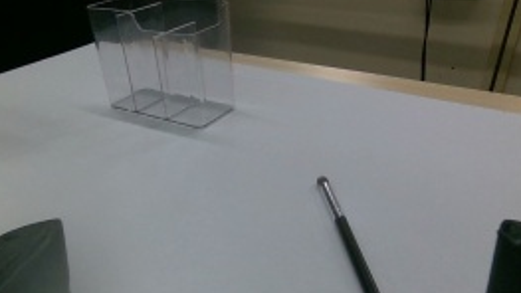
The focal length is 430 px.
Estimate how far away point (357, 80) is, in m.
0.53
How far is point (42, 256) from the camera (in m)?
0.08
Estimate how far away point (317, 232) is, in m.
0.27
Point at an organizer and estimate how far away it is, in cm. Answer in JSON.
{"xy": [163, 42], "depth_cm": 36.6}
